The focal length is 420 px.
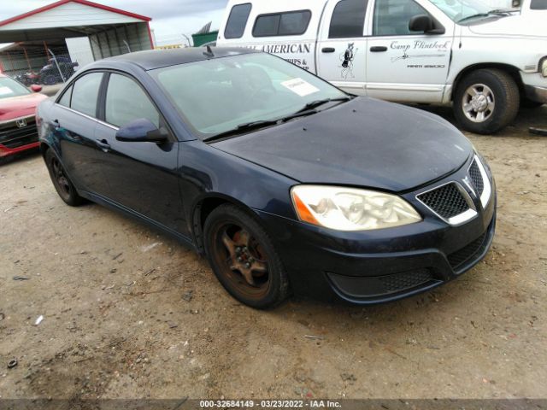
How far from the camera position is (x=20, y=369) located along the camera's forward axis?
2463 mm

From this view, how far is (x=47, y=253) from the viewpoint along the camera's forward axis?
384cm

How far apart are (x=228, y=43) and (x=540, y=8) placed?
4.83 m

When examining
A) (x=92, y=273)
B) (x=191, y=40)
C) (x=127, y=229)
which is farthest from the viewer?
(x=191, y=40)

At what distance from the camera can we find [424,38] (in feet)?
18.0

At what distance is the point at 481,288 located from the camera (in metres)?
2.63

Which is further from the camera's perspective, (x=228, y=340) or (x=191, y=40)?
(x=191, y=40)

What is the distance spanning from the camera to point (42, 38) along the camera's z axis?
23375 mm

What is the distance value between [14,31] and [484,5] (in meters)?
19.1

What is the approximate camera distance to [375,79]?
608 centimetres

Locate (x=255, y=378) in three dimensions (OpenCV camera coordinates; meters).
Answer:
(-0.09, 0.91, 2.20)

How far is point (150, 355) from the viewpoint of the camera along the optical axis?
2.44 meters

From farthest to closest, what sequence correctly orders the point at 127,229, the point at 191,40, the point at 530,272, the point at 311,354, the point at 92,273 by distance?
the point at 191,40
the point at 127,229
the point at 92,273
the point at 530,272
the point at 311,354

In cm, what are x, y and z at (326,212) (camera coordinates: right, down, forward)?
(27, 4, 212)

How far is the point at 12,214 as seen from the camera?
487cm

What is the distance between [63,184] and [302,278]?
3667 mm

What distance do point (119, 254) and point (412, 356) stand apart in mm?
2551

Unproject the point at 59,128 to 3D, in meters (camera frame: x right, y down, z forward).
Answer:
(-2.12, -0.76, 4.14)

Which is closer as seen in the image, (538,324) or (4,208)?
(538,324)

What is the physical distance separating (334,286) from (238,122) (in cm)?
131

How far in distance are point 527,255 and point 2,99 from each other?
329 inches

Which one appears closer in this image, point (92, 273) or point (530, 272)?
point (530, 272)

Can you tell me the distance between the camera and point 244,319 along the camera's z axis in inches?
103
